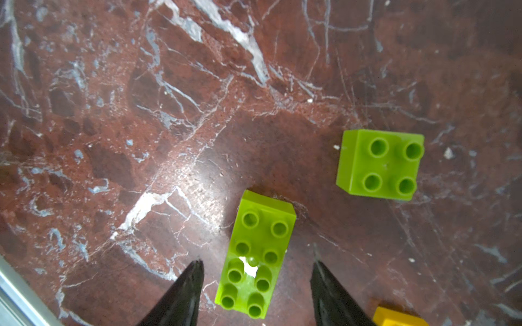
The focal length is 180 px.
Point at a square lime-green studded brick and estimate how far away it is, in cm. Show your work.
Position in the image: (378, 165)
Edge pixels: (376, 197), (383, 131)
Span in the image = sqrt((383 - 376)**2 + (197 - 131)**2) = 66 px
Physical span ~ 3.2 cm
Distance from the camera = focal length * physical span / span in the image = 180 * 3.2 / 66 = 8.7 cm
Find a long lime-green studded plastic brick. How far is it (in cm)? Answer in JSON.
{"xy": [255, 260], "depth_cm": 10.4}
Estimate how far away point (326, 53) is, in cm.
10.5
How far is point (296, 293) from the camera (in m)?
0.127
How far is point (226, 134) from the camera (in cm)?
11.5
